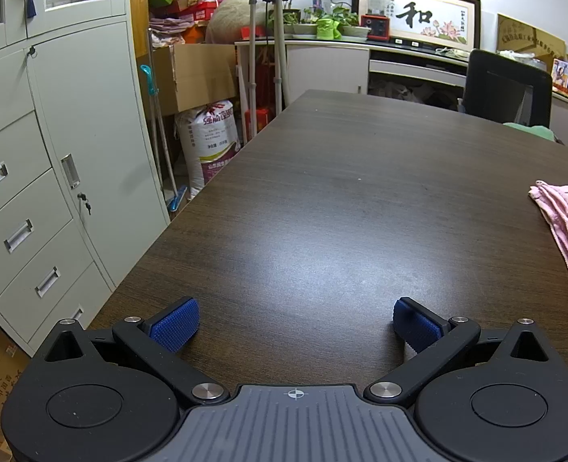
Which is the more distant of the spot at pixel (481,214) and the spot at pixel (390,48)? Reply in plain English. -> The spot at pixel (390,48) sits farther back.
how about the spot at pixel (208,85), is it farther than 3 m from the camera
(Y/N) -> N
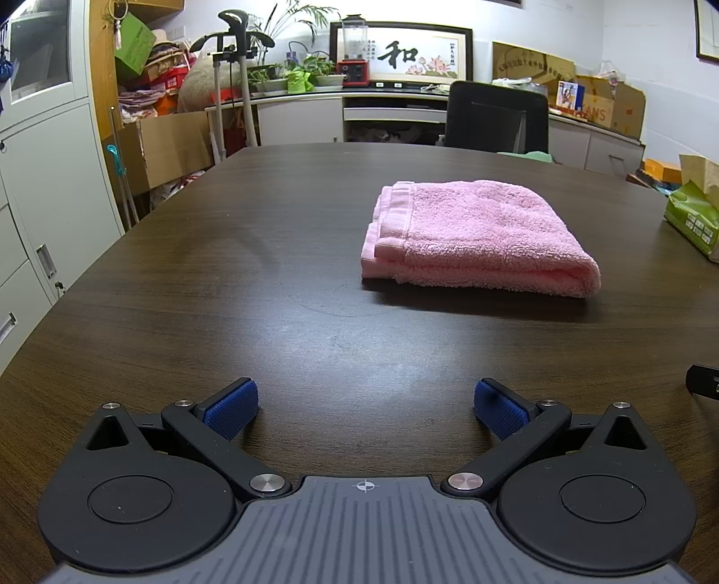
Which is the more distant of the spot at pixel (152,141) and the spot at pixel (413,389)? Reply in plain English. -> The spot at pixel (152,141) sits farther back.
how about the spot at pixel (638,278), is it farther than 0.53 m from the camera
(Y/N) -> N
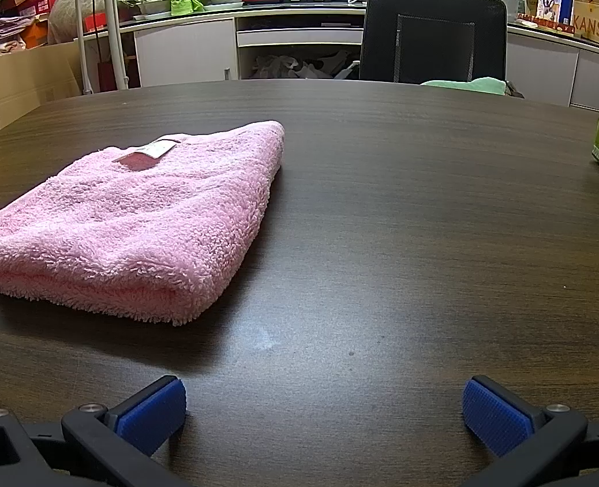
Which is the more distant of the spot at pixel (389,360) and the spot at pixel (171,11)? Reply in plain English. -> The spot at pixel (171,11) sits farther back.
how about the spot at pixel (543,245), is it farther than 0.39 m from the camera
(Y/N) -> N
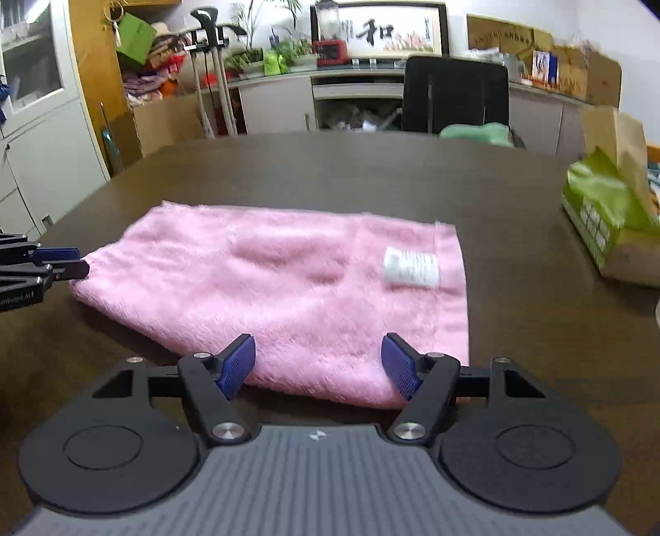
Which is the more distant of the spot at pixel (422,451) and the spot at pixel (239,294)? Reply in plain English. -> The spot at pixel (239,294) sits farther back.
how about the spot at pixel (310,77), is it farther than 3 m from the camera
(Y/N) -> N
